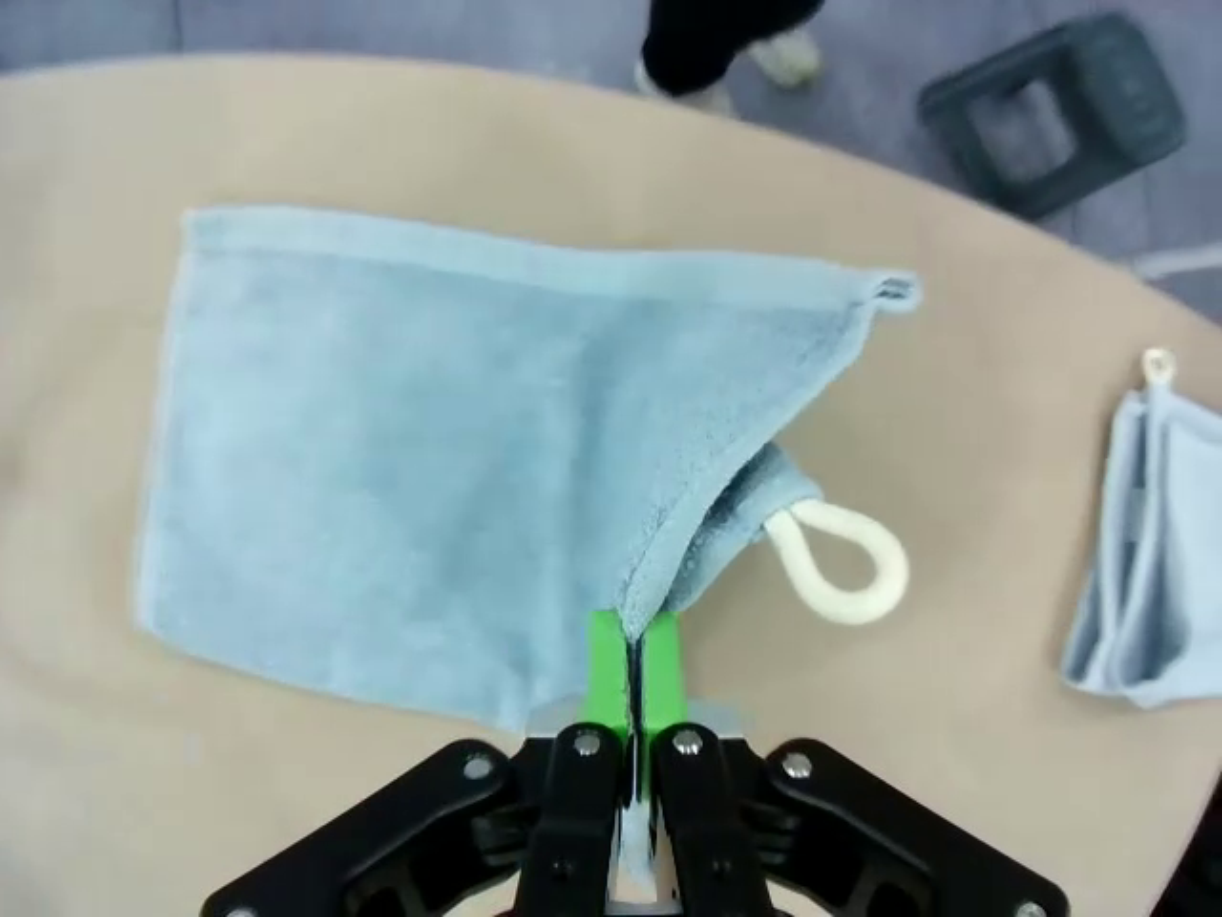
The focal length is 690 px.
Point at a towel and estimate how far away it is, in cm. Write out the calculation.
Position in the image: (421, 459)
Opposite edges: (499, 727), (547, 246)
Apparent size = √((547 − 499)² + (727 − 246)²) = 483 px
Actual size ≈ 21.0 cm
Depth = focal length × actual size / apparent size = 690 × 21.0 / 483 = 30.0 cm
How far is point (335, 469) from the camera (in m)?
0.276
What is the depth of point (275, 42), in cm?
103.8
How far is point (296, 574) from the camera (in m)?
0.279
